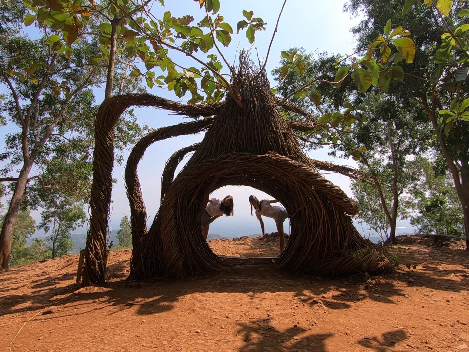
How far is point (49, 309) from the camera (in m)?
2.25
